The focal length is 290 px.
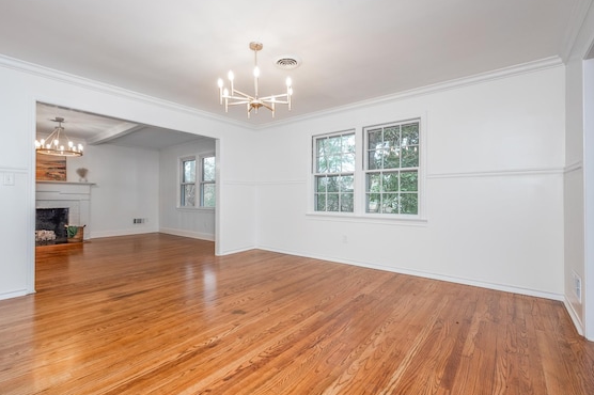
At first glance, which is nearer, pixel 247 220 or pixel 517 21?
pixel 517 21

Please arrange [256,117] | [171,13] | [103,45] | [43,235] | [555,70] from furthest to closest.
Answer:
1. [43,235]
2. [256,117]
3. [555,70]
4. [103,45]
5. [171,13]

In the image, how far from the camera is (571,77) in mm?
2954

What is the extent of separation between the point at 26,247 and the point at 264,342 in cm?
299

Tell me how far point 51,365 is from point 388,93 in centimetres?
455

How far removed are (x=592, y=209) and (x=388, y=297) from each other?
5.96ft

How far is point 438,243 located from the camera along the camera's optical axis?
12.9ft

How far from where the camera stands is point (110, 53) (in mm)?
2902

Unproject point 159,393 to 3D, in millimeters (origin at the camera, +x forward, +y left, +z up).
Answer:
(1582, 762, -1082)

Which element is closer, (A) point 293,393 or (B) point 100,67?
(A) point 293,393

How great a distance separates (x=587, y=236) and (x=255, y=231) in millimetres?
4772

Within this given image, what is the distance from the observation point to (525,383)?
1817 millimetres

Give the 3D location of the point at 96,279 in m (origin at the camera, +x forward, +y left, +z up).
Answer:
(3.69, 2.63, -1.07)

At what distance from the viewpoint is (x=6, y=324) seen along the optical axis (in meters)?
2.34

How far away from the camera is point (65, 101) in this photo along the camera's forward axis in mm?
3380

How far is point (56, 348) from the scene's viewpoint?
199 cm

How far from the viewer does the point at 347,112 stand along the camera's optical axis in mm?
4778

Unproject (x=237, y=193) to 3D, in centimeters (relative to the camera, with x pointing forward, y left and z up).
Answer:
(567, 118, 8)

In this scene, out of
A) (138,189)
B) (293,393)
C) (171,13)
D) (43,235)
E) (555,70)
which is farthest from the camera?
(138,189)

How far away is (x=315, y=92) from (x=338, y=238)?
2.32m

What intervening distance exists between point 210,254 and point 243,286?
2.15 m

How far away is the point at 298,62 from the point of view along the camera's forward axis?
10.3 ft

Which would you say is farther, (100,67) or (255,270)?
(255,270)
